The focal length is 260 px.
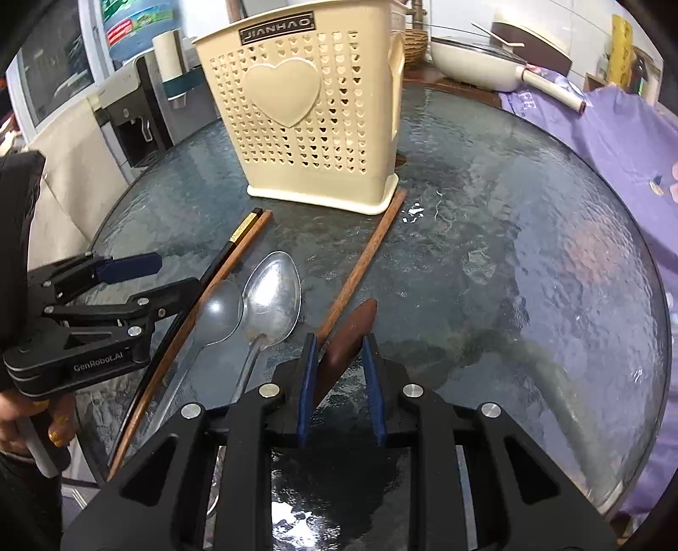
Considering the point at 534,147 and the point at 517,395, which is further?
the point at 534,147

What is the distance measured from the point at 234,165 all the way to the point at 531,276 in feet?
1.07

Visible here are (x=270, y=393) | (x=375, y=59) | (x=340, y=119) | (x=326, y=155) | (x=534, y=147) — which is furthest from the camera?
(x=534, y=147)

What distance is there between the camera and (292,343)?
143 mm

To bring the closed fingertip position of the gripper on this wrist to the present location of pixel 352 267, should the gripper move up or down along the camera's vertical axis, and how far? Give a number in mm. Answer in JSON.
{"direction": "up", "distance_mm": 41}

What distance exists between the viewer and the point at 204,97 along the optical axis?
0.70 meters

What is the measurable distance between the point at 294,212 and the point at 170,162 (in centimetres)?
29.5

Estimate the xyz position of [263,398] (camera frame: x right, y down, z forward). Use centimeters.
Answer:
(-2.3, 3.9, 7.2)

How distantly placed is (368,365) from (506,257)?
0.459ft

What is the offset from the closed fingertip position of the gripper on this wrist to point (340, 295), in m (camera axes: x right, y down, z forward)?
(0.000, -0.023, 0.025)

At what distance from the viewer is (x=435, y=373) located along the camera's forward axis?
0.408ft

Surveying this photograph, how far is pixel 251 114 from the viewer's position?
156 mm

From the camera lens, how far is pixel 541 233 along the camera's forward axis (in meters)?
0.18

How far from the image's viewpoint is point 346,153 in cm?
16.3

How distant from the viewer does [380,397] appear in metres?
0.07

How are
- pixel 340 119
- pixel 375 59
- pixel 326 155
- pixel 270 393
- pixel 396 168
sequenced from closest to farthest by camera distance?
pixel 270 393, pixel 375 59, pixel 340 119, pixel 326 155, pixel 396 168

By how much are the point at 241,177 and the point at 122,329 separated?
215 millimetres

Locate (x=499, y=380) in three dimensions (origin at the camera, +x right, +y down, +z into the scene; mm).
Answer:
(90, 60, 116)

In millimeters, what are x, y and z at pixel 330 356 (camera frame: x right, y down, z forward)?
(-4, 40, 122)

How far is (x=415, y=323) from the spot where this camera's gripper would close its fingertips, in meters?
0.05

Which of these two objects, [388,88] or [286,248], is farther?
[286,248]

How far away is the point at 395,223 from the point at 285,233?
0.08 metres

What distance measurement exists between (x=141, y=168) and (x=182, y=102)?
349 millimetres

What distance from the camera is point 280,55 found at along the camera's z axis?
0.11m

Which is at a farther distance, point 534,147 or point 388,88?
point 534,147

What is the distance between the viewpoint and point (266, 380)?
13.0cm

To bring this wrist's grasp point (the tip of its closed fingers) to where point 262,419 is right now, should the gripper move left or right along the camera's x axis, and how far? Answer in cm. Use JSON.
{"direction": "left", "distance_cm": 2.3}
